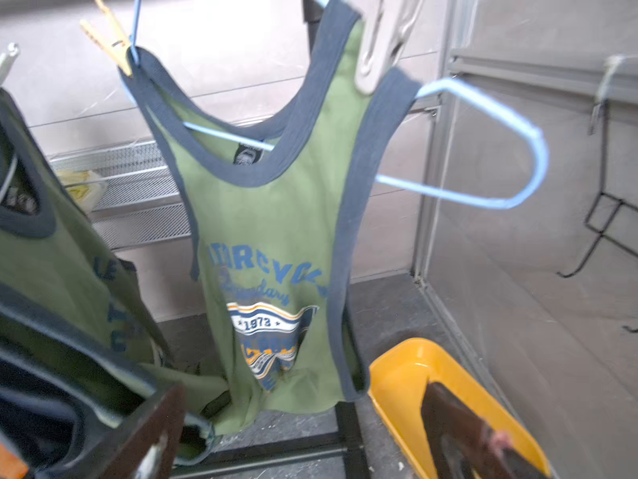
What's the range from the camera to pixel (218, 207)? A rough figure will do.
Approximately 26 centimeters
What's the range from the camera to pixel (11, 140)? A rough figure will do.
Approximately 24 centimeters
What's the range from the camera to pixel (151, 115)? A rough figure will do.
Approximately 25 centimeters
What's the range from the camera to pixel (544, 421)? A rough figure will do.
Approximately 46 centimeters
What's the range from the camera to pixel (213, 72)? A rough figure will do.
Approximately 45 centimeters
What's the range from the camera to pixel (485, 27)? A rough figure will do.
Approximately 44 centimeters
